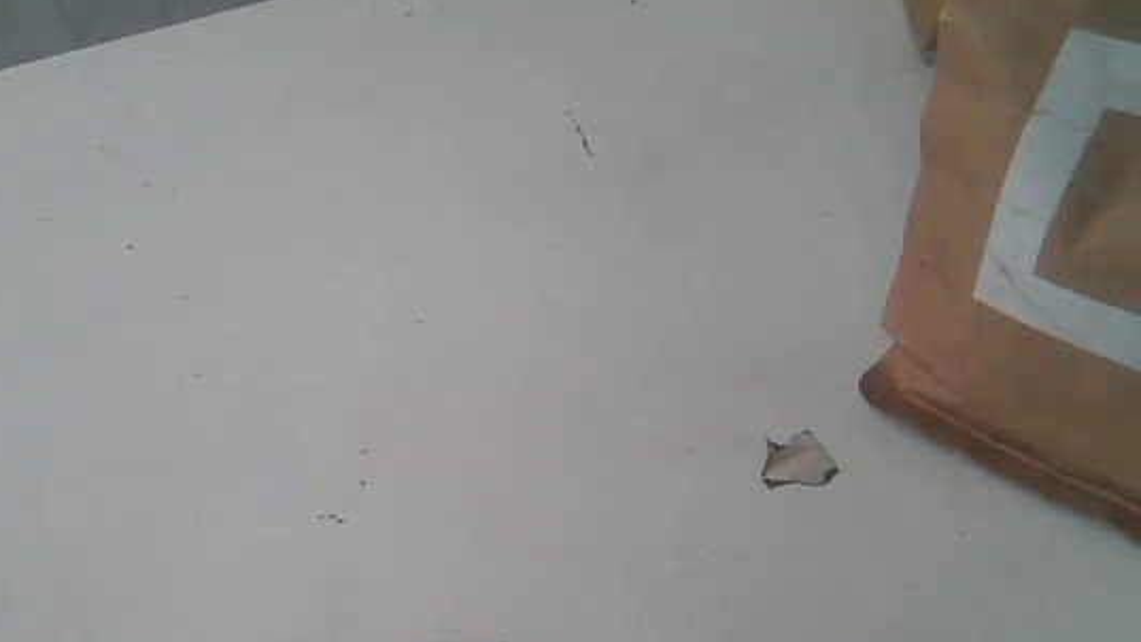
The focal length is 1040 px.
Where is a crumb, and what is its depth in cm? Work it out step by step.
Location: (799, 462)
Edge pixels: (765, 460), (830, 457)
Size in the image = √((830 - 765)² + (460 - 457)²) = 65 px
Physical size ≈ 1.9 cm
Distance from the camera = focal length × physical size / size in the image = 1040 × 1.9 / 65 = 30.4 cm
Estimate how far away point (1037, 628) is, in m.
0.26
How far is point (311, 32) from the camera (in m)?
0.62
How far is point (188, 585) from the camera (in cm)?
32.5
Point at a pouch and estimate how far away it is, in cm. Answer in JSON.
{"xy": [1035, 262], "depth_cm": 24.6}
